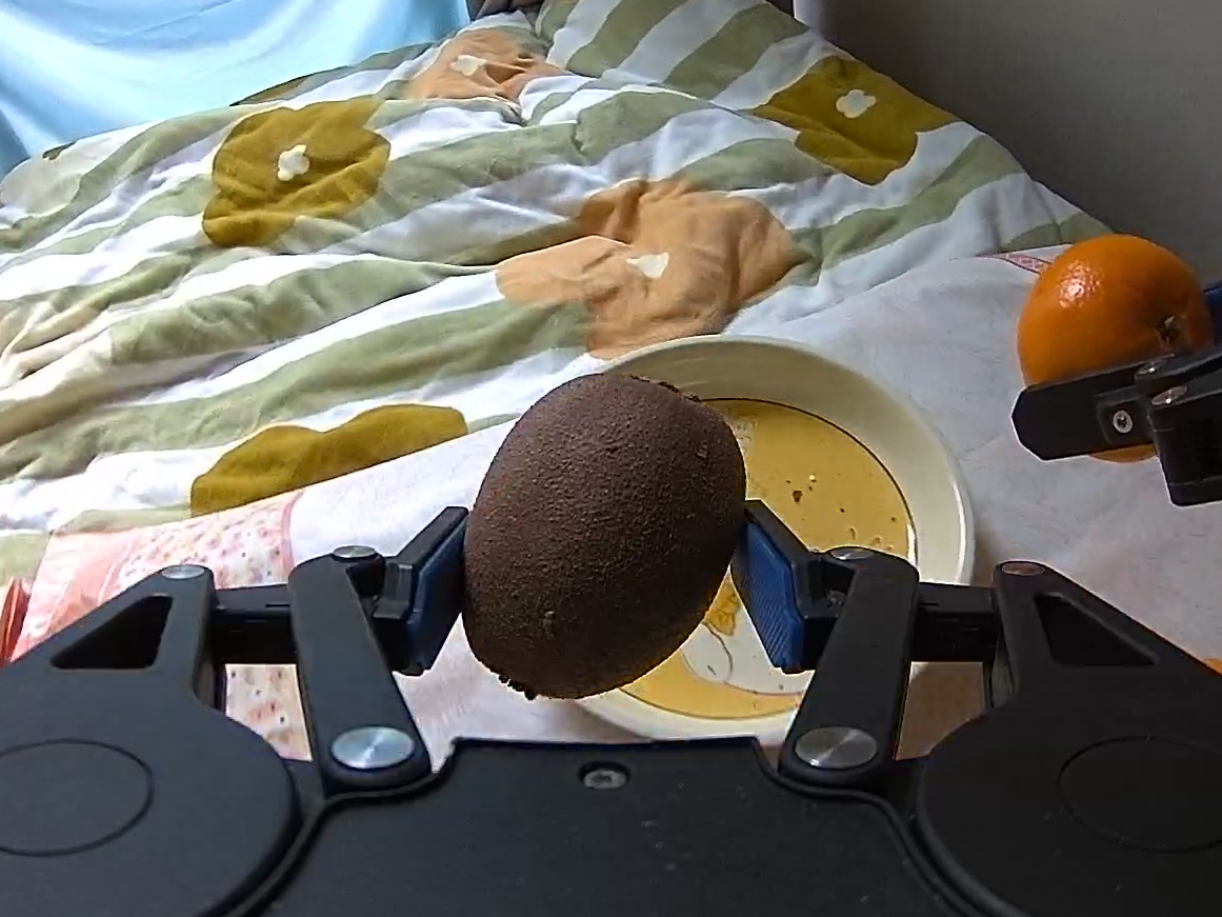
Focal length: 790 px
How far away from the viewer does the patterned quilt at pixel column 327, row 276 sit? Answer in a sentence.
From the lens, the patterned quilt is about 76.4 cm away.
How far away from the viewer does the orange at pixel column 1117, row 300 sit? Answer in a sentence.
From the lens, the orange at pixel column 1117, row 300 is about 15.4 cm away.
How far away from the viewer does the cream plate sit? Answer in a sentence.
From the lens, the cream plate is about 34.6 cm away.
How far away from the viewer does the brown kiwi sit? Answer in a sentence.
From the lens, the brown kiwi is about 12.1 cm away.
